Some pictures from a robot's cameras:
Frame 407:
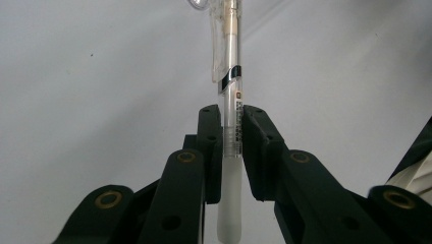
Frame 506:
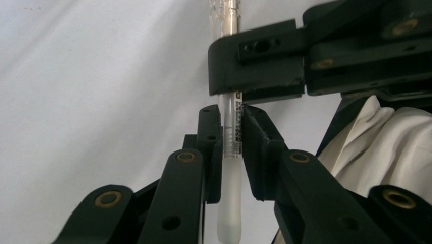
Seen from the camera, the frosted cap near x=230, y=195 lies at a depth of 10.3 centimetres.
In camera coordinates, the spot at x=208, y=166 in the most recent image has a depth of 8.1 centimetres.
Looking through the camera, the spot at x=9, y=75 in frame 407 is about 14.6 centimetres away.
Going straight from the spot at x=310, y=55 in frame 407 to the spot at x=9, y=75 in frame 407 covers 24.8 centimetres.
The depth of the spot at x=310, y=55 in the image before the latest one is 22.3 centimetres.
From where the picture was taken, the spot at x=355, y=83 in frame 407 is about 23.8 centimetres away.
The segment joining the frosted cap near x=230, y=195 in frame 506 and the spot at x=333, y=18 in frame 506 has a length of 8.0 centimetres.
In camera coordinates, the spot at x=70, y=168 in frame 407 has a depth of 15.1 centimetres.
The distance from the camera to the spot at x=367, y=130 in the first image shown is 23.6 centimetres.
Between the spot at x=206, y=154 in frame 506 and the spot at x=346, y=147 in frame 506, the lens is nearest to the spot at x=206, y=154 in frame 506.
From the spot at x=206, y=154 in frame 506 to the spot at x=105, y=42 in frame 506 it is 10.1 centimetres.
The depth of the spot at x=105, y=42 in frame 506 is 13.3 centimetres.
